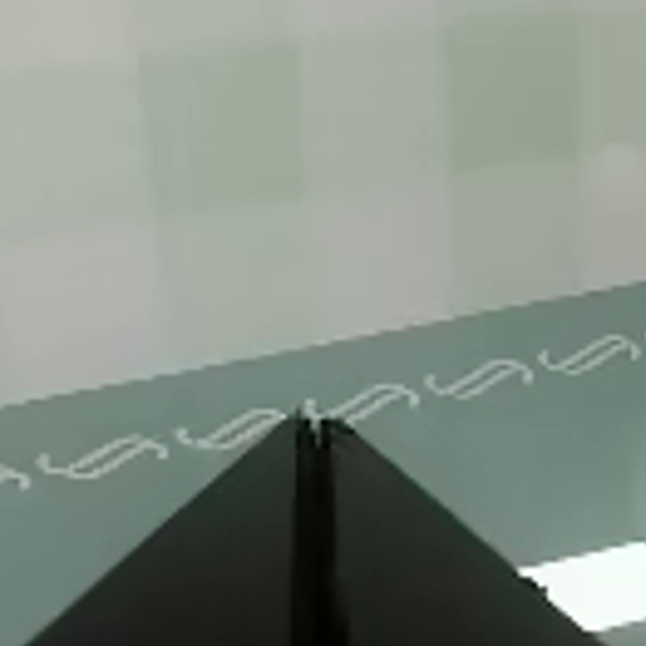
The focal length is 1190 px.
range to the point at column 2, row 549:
29.9 cm
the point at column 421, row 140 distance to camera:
30.7 cm
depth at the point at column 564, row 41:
31.3 cm
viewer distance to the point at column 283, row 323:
30.8 cm
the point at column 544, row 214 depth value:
32.4 cm
